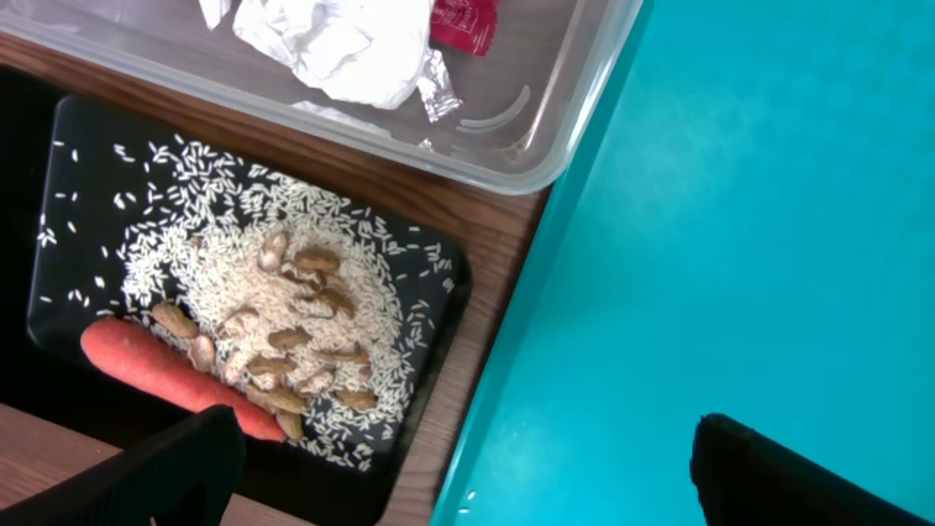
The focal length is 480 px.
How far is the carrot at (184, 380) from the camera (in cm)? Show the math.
Physical span ≈ 12.9 cm
Opposite edges: (85, 331), (281, 429)
Apparent span = √((281 - 85)² + (429 - 331)²) = 219 px
Depth = focal length × physical span / apparent span = 480 × 12.9 / 219 = 28.3 cm
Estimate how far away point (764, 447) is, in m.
0.076
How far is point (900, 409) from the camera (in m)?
0.264
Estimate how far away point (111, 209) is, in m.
0.280
